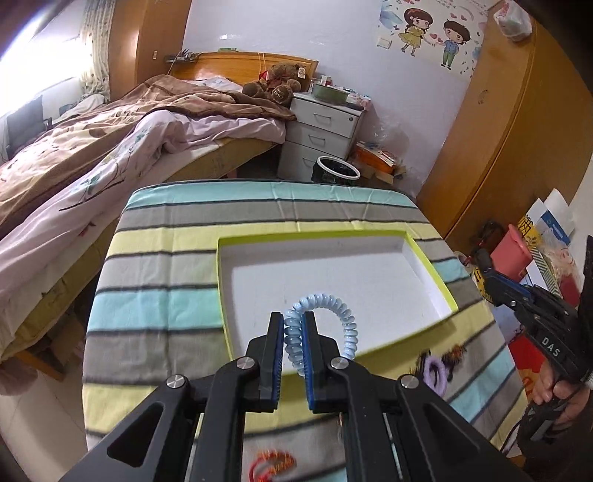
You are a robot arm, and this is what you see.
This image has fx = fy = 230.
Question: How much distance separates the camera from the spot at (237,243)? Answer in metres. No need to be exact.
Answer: 0.25m

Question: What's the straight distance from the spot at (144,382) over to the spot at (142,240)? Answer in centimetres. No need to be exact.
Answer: 18cm

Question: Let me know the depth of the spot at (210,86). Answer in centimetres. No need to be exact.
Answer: 125cm

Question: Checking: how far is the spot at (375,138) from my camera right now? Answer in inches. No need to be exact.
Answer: 54in

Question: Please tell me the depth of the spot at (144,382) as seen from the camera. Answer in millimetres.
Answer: 143mm

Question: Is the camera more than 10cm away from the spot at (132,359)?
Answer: yes

